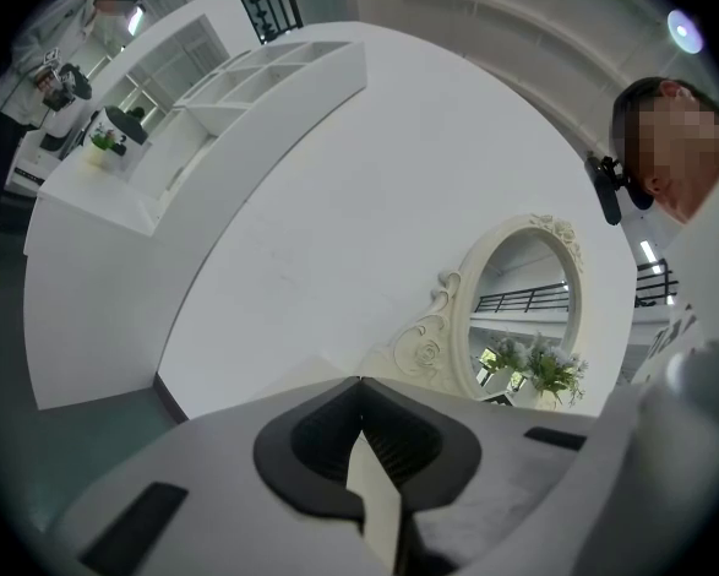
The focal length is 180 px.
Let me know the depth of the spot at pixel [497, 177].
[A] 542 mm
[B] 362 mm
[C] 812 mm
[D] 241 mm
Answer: [A] 542 mm
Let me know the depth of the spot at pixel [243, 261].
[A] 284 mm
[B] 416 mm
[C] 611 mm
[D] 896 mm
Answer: [C] 611 mm
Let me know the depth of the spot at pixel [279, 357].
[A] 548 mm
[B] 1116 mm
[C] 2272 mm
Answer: [A] 548 mm
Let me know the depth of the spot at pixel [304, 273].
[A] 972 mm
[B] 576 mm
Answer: [B] 576 mm
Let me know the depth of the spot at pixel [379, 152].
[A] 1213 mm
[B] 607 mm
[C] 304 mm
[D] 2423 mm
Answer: [B] 607 mm
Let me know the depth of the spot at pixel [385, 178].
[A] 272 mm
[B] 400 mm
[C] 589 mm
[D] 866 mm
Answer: [C] 589 mm
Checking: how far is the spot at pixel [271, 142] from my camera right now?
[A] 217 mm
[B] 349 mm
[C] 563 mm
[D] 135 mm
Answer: [C] 563 mm
